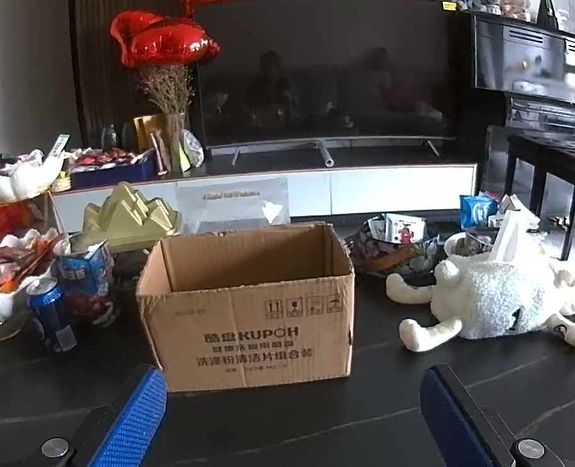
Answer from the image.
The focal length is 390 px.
Input: Estimate depth: the spot at pixel <249, 303>. Tell me briefly.
Output: Roughly 1.3 ft from the viewpoint.
Input: Let me check the distance from the spot at pixel <320, 132> to the spot at pixel <299, 95>. Tell me briefly.
Output: Around 0.7 ft.
Input: Please compute the straight-line distance between the spot at pixel <249, 303> and the spot at pixel <180, 253>. Tell me briefly.
Output: 0.6 ft or so.
Input: How far is the spot at pixel <445, 308> to the spot at pixel <15, 132>? Tell me briefly.
Output: Estimated: 10.8 ft.
